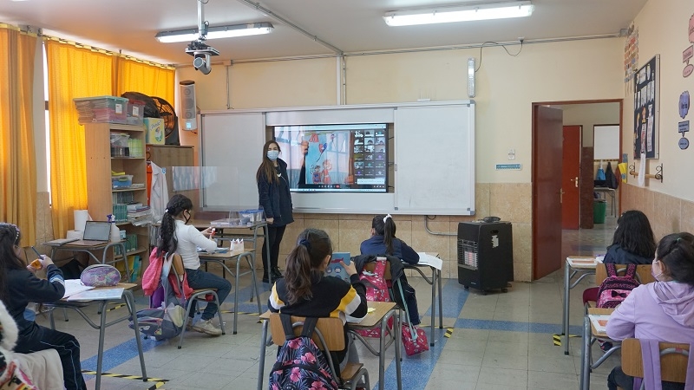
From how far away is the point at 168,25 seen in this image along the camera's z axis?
5859 millimetres

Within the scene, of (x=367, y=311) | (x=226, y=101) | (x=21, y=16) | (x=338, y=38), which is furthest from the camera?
(x=226, y=101)

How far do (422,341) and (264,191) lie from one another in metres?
3.03

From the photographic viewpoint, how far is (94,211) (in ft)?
20.6

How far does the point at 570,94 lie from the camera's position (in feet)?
21.7

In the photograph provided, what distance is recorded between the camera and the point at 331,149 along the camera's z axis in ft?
24.2

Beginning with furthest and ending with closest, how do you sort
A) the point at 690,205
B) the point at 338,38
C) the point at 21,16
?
the point at 338,38 → the point at 21,16 → the point at 690,205

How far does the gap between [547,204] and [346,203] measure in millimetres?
2455

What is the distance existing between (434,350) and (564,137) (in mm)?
8604

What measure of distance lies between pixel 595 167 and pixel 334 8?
9.87 m

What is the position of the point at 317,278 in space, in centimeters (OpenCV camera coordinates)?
(-14, 39, 279)

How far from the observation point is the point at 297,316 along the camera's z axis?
272 centimetres

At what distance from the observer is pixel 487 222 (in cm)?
646

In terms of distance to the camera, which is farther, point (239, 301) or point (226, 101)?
point (226, 101)

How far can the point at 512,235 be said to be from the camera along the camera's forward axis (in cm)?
668

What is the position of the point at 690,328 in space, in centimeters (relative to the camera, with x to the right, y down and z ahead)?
(139, 54, 240)

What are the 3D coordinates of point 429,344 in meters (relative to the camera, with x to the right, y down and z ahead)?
(0.64, 1.16, 4.61)

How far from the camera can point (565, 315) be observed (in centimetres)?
451

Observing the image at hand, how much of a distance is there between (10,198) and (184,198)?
1.99m

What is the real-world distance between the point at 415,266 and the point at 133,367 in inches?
85.6

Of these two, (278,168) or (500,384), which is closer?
(500,384)

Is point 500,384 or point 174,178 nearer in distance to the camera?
point 500,384

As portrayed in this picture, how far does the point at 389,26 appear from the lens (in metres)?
6.00
